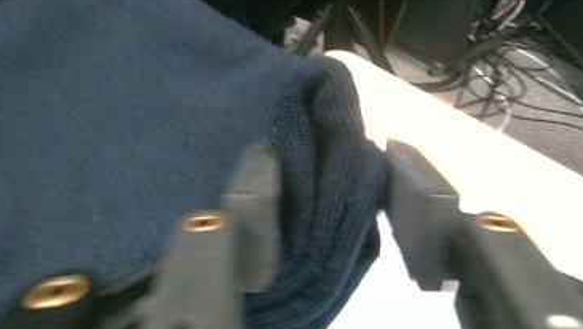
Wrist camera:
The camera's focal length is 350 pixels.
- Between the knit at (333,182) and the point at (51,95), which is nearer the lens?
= knit at (333,182)
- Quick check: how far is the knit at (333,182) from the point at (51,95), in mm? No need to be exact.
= 174
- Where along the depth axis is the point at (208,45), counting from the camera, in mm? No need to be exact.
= 188
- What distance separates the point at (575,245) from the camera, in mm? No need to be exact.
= 215
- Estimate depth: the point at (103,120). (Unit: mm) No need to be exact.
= 182
